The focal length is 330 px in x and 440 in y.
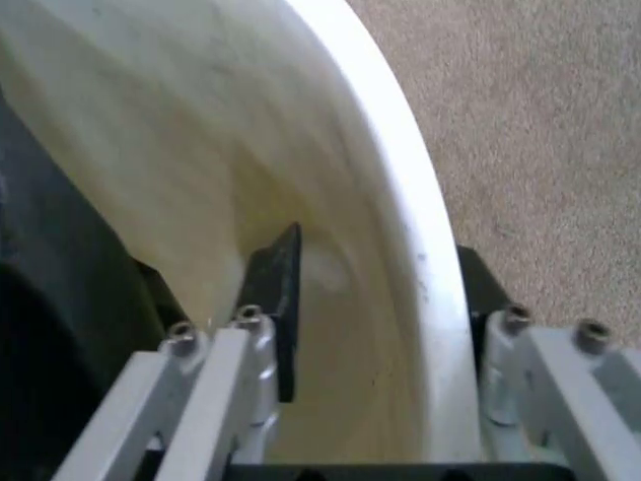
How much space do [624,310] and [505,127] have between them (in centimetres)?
16.0

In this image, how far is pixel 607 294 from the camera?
29.2 cm

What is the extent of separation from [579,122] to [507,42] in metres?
0.093

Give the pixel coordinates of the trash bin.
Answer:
(198,120)

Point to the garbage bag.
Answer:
[46,333]

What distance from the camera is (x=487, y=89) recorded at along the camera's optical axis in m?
0.343

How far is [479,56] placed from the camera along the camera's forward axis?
350 mm

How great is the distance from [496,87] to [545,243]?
0.128 metres

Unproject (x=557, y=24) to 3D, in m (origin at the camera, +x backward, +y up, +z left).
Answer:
(-0.338, 0.166, -0.243)

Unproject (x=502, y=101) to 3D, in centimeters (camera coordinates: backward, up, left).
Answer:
(-33.8, 10.6, -18.6)

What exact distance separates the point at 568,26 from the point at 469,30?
0.308 feet

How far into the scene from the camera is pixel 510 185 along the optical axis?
0.324 meters

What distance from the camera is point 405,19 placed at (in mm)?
375

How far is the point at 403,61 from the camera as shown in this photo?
0.368 m

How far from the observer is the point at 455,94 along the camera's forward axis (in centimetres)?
35.0

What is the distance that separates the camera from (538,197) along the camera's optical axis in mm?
317
